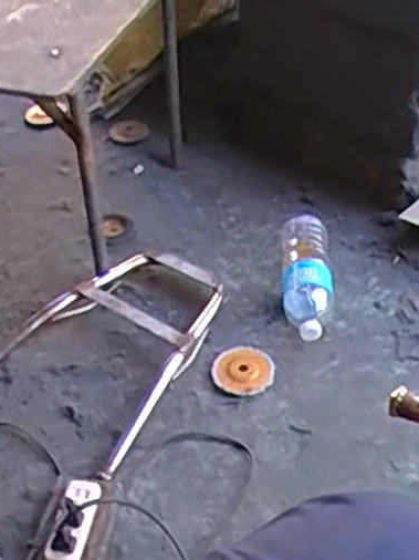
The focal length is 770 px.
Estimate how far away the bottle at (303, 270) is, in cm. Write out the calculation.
Edge pixels: (306, 214), (306, 341)
Actual span ≈ 21.0 cm
Span in pixels = 341 − 214 = 127 px
Distance = focal length × actual span ÷ span in pixels = 770 × 21.0 ÷ 127 = 127.3 cm
